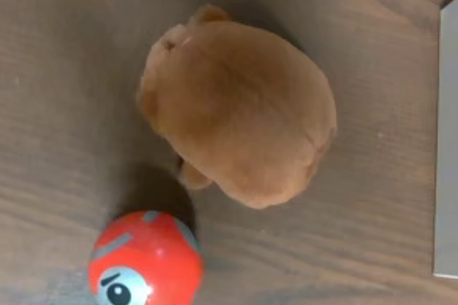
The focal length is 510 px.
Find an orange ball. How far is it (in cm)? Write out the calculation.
Location: (144, 266)
Endpoints: (91, 292), (196, 243)
Apparent span = √((196 - 91)² + (292 - 243)²) = 116 px
True span ≈ 5.6 cm
Depth = focal length · true span / apparent span = 510 · 5.6 / 116 = 24.6 cm
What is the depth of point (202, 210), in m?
0.308
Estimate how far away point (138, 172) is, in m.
0.305
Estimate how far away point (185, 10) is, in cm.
32.7
